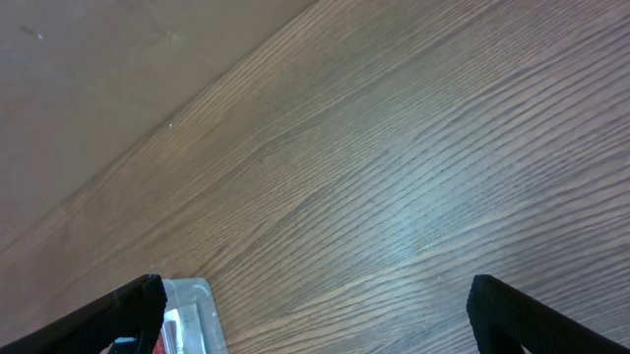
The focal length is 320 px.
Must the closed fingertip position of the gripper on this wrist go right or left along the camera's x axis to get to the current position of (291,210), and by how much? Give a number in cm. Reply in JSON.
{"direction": "left", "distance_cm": 2.7}

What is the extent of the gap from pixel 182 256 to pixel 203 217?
0.069 m

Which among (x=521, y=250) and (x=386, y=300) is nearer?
(x=521, y=250)

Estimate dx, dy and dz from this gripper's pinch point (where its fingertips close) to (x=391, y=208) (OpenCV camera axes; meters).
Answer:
(0.093, 0.004, 0.279)

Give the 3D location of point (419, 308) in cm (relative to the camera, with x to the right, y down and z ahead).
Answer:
(11.6, 14.3, 34.3)

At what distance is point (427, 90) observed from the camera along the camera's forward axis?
1.248 ft

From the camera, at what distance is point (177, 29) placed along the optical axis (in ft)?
1.418

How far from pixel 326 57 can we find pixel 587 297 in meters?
0.393

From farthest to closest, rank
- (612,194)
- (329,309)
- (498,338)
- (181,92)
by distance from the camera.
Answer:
(181,92) → (329,309) → (612,194) → (498,338)

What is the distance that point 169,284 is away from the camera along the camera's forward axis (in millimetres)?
454

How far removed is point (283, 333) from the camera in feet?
1.316

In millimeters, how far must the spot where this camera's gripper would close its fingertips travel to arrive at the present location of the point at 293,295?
333

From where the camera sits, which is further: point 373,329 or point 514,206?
point 373,329

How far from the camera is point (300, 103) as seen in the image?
1.479 ft

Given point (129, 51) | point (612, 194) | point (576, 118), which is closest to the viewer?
point (612, 194)

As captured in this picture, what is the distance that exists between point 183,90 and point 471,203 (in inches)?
18.03

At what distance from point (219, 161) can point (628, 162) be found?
1.578 feet

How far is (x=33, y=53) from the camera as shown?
15.24 inches

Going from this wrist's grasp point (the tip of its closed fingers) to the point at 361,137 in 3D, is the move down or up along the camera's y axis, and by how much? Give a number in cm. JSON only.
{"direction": "up", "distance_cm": 8.4}

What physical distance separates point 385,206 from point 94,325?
0.338 meters

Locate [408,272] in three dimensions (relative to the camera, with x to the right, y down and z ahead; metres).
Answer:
(0.106, 0.108, 0.354)

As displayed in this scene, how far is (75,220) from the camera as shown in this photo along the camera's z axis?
2.034ft

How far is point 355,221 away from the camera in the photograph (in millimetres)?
389

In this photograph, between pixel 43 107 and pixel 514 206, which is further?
pixel 43 107

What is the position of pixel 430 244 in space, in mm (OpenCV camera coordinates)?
(130, 75, 350)

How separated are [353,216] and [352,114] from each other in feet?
0.433

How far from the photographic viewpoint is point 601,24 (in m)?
0.319
